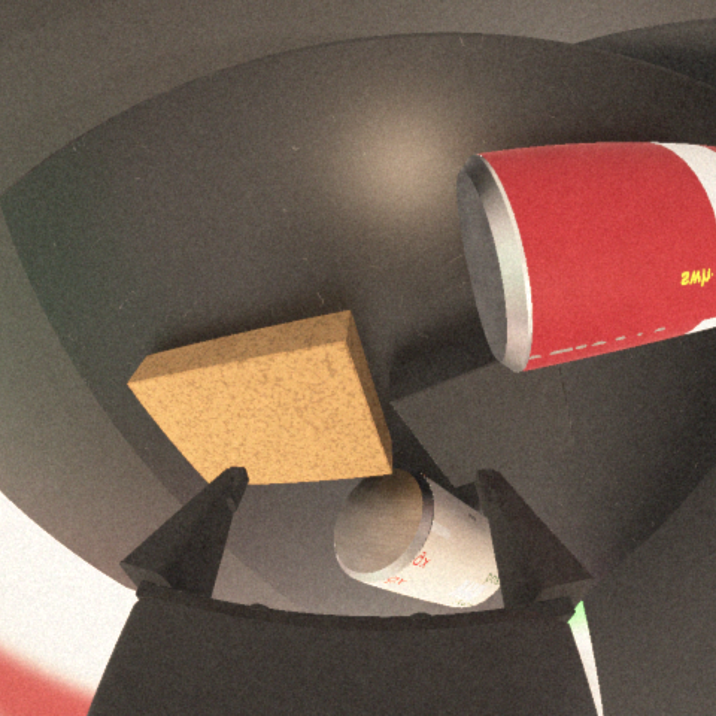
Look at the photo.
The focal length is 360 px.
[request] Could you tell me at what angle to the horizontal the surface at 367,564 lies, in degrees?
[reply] 89
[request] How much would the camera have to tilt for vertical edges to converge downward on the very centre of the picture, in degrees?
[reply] 38
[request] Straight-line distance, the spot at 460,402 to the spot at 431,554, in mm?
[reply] 84
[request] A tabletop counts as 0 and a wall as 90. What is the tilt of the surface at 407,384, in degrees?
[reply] 90
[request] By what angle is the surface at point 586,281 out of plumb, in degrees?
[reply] 78
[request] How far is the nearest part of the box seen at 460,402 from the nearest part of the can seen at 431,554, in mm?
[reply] 7
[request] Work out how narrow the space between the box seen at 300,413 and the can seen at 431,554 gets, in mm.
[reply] 15
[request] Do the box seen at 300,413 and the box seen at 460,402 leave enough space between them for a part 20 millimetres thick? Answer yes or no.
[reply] no
